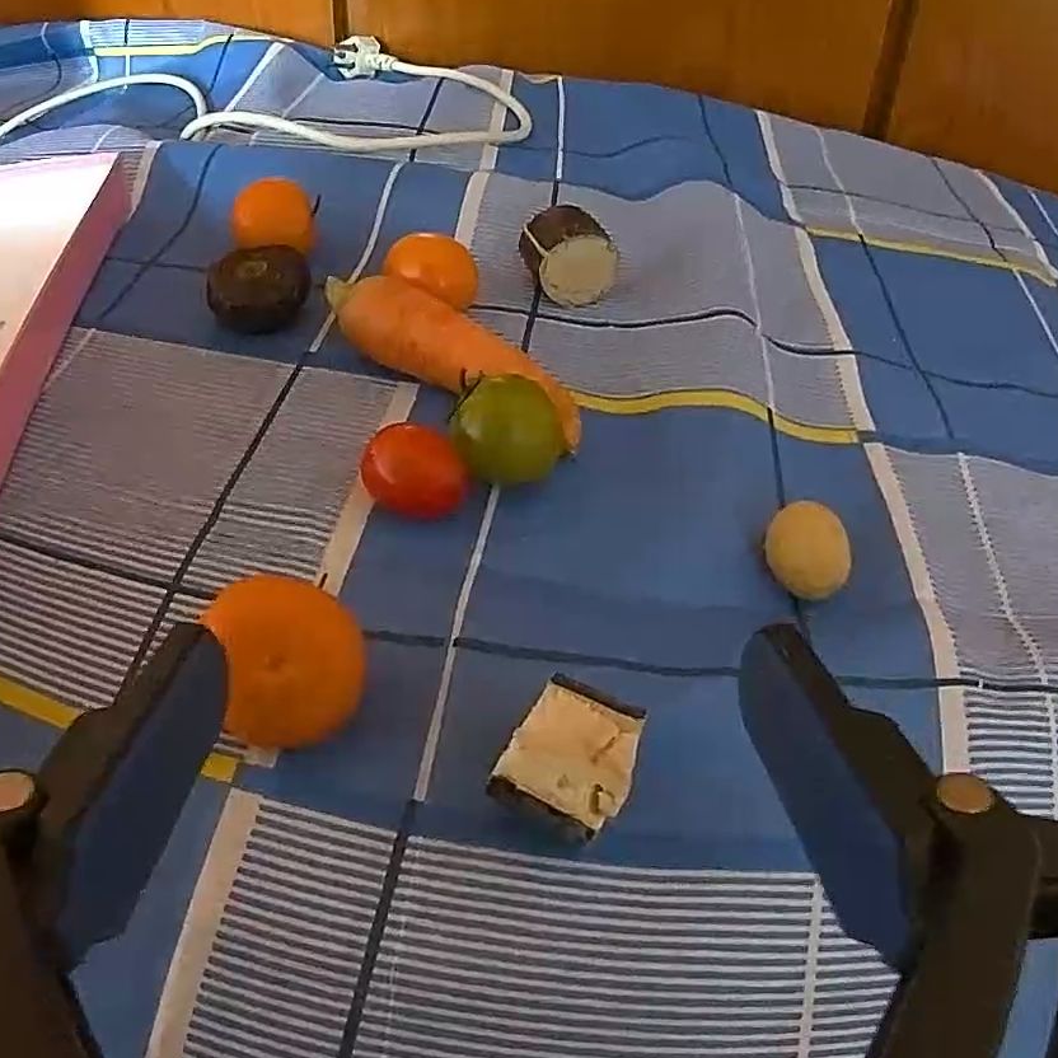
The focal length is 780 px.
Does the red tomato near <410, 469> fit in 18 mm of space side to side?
No
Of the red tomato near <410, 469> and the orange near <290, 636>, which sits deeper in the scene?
The red tomato
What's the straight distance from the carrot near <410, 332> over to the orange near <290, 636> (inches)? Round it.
5 in
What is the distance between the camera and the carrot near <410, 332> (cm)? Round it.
26 cm
